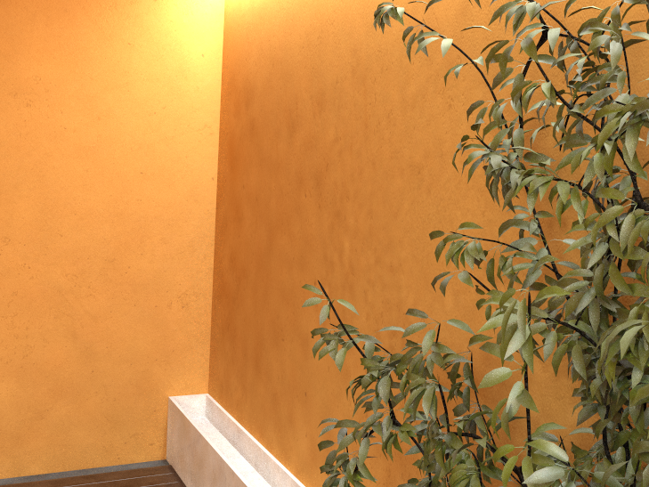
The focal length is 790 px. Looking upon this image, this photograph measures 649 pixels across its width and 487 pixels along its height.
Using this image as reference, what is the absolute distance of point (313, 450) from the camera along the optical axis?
355 centimetres

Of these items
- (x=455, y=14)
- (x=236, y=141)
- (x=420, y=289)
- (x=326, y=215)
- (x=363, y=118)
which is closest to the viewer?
(x=455, y=14)

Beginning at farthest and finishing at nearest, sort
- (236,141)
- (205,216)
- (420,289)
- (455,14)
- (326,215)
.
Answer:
(205,216) > (236,141) > (326,215) > (420,289) > (455,14)

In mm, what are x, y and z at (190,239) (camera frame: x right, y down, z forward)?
(-814, -21, 4830)

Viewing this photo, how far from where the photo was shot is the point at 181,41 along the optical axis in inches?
184

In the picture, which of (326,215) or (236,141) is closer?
(326,215)

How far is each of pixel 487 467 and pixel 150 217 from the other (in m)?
3.27

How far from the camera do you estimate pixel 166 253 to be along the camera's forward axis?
4.78 m

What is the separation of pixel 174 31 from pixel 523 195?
2.99 metres

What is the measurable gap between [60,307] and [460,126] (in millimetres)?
2887

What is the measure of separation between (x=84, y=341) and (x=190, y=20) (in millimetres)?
1974

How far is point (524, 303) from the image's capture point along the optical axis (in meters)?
1.41

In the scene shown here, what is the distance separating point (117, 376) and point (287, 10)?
7.73 feet

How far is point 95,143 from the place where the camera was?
4.53 m

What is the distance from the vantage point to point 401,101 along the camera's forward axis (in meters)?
2.89

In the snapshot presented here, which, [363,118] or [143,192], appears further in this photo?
[143,192]

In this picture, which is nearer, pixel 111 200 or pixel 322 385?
pixel 322 385

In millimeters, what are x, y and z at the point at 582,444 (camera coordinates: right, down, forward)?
(677, 528, 2038)

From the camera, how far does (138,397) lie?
4807 mm

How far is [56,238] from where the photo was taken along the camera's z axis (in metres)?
4.50

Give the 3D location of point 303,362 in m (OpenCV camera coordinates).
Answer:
(-0.10, 0.55, 3.67)

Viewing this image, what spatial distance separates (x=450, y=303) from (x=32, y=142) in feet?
9.19

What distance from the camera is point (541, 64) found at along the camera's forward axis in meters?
2.20
